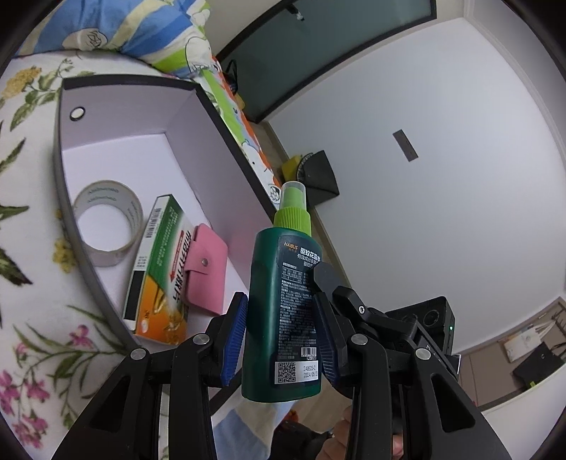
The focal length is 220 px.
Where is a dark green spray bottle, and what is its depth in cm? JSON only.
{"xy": [283, 304], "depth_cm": 10.9}
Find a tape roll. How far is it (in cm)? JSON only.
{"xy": [106, 223], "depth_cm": 19.2}
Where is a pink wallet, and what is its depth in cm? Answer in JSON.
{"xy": [207, 269], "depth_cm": 24.3}
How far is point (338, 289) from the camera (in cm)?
12.4
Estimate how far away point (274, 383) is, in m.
0.088
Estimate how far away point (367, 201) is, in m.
1.594
